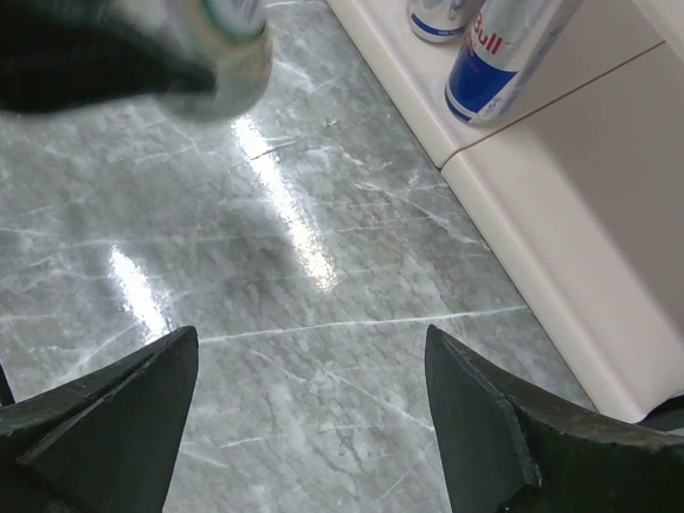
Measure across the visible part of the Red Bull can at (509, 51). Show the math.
True size ≈ 4.9 cm
Edges: (472, 26), (534, 69)
Size in the image = √((534 − 472)² + (69 − 26)²) = 75 px
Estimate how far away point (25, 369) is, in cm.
34.0
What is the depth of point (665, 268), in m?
0.342
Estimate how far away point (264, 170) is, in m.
0.377
